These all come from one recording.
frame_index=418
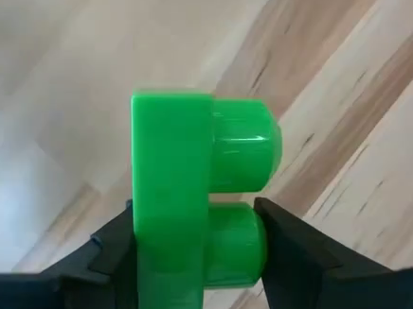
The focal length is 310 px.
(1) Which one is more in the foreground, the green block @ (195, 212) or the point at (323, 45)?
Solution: The green block @ (195, 212).
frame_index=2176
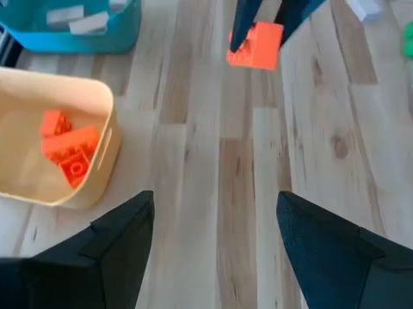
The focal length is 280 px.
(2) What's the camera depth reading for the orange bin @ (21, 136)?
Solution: Approx. 363 mm.
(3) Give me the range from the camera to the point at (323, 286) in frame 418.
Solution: Approx. 66 mm.
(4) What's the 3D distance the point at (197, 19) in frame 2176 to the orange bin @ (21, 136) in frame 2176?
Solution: Approx. 321 mm.
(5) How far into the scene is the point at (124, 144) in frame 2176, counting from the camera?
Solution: Approx. 362 mm.
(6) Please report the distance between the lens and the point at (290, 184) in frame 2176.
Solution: Approx. 340 mm.
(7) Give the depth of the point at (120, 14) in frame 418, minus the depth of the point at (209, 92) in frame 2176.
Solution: -253 mm.
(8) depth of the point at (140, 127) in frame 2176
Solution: Approx. 373 mm.
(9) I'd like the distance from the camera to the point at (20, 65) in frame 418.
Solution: Approx. 134 mm.
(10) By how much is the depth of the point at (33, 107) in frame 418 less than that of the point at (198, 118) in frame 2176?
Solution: 243 mm.
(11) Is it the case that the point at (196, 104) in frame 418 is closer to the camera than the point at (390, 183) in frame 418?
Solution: Yes.
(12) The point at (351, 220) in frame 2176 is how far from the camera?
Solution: Approx. 321 mm.
